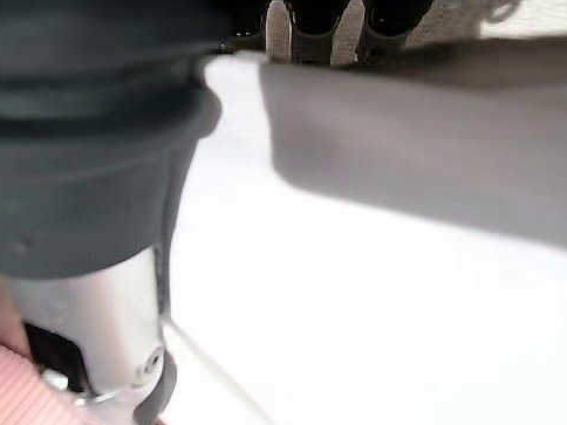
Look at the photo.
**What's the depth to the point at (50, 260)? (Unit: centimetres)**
Approximately 7.8 cm.

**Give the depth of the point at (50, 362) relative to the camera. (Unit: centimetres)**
Approximately 9.4 cm.

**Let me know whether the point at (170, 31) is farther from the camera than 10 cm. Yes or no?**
No.

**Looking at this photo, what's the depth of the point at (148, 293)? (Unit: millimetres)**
Approximately 96 mm.

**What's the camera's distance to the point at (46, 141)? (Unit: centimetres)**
Approximately 6.4 cm.

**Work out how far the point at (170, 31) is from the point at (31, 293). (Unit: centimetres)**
Approximately 6.6 cm.

